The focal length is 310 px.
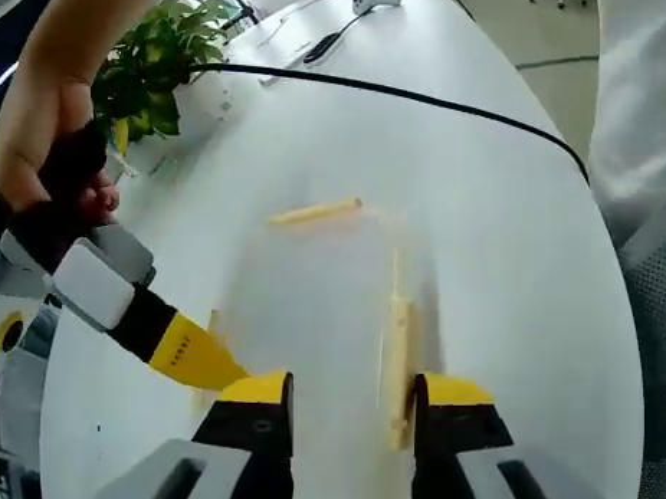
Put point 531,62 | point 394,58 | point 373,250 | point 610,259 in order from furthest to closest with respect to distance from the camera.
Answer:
point 531,62
point 394,58
point 373,250
point 610,259

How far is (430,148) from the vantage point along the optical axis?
0.255 m

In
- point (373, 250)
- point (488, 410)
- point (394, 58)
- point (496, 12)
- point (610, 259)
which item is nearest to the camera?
point (488, 410)

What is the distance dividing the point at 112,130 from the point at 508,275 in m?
0.596

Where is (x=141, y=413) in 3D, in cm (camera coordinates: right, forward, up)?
(-23.2, 27.1, -19.7)

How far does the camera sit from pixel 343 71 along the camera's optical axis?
0.428 metres

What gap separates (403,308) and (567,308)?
106mm

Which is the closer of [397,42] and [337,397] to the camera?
[337,397]

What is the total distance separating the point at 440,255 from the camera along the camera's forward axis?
0.202 meters

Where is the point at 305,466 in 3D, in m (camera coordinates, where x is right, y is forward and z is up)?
(-0.022, 0.170, -0.149)

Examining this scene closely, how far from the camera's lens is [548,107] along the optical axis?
1.084 meters

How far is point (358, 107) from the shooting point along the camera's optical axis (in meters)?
0.346

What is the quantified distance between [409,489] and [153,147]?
2.439ft

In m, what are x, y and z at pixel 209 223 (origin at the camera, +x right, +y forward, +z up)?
(-0.163, 0.376, 0.032)

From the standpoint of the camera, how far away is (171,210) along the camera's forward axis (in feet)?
1.546

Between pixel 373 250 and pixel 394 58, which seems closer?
pixel 373 250

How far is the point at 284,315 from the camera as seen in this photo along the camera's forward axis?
242 millimetres

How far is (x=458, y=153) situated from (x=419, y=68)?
0.183 metres

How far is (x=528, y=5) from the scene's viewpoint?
1.598 m

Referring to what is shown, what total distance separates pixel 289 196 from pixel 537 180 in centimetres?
23.9

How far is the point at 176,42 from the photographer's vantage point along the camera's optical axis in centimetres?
37.7

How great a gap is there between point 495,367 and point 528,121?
21.3 cm

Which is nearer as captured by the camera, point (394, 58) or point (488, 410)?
point (488, 410)
